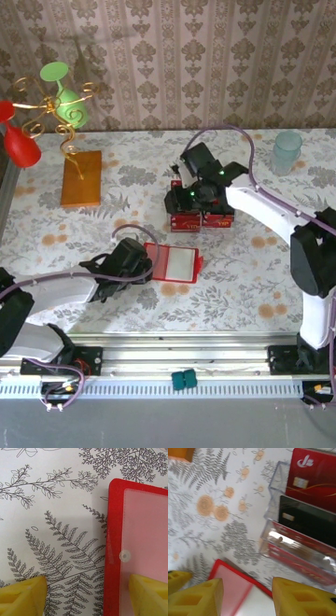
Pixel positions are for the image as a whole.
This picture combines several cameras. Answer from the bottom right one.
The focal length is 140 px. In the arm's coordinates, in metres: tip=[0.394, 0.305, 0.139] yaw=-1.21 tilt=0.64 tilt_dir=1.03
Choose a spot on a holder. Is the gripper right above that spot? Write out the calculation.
Holder: pixel (287, 541)
Going straight down, the gripper lands at: (278, 560)
Gap right in the image ≈ 0.010 m
Gap up in the image ≈ 0.025 m
Image right, in the arm's axes = (cos(yaw), sin(yaw)) = (cos(-1.21), sin(-1.21)) = (0.353, -0.936)
Image up, in the arm's axes = (-sin(yaw), cos(yaw)) = (0.936, 0.353)
Move = gap right · image right + gap up · image up = 0.010 · (0.353, -0.936) + 0.025 · (0.936, 0.353) = (0.027, -0.001) m
Goal = tip + move = (0.394, 0.305) + (0.027, -0.001) = (0.421, 0.304) m
Distance to move = √(0.027² + (-0.001)²) = 0.027 m
Lined up (within 0.02 m)? 0.027 ≥ 0.02, so no
